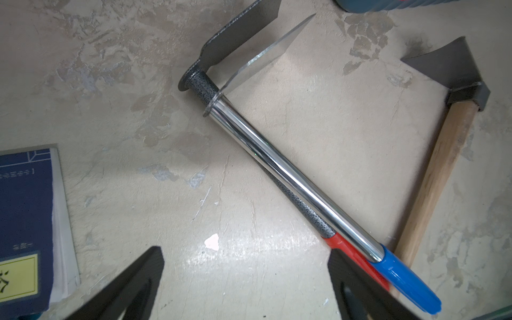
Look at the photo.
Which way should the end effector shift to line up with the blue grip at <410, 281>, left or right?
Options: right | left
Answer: right
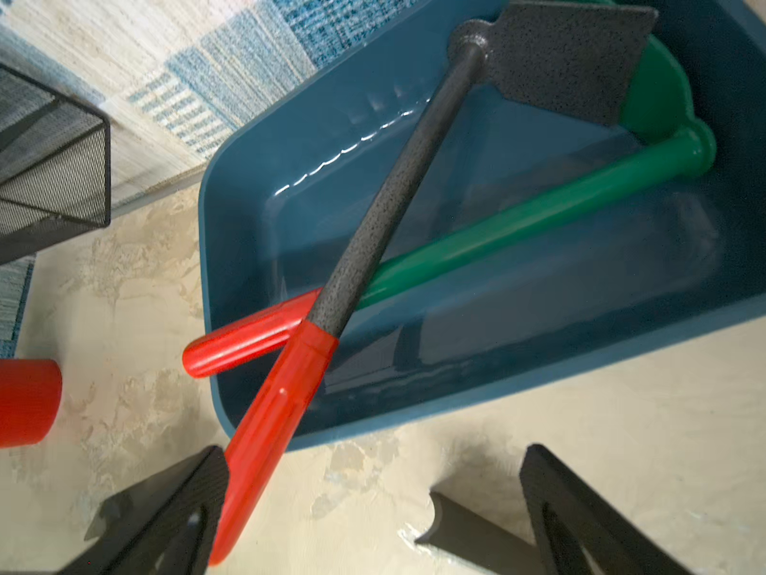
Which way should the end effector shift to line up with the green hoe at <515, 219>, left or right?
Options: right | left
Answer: right
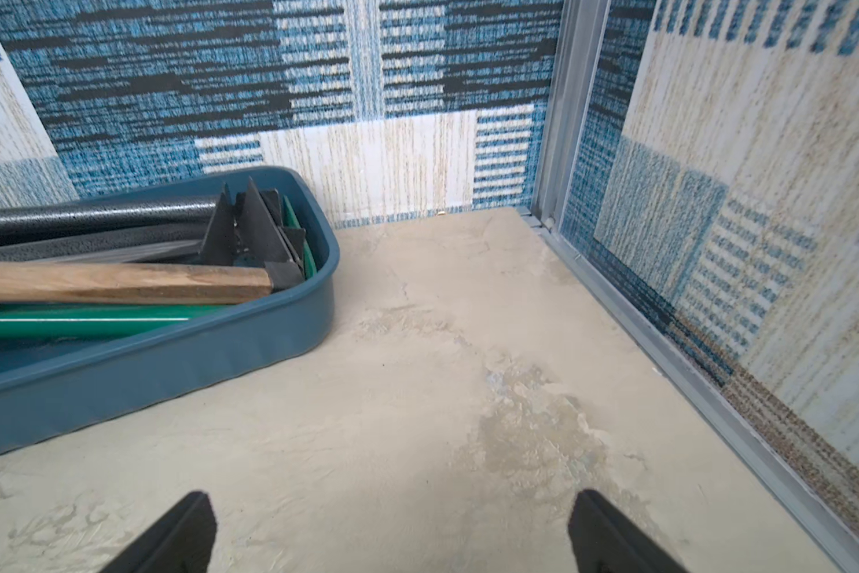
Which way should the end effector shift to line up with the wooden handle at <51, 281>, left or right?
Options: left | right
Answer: left
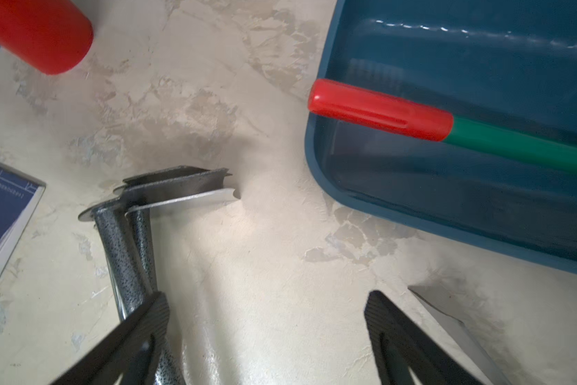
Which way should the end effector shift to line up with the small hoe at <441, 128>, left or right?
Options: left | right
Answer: right
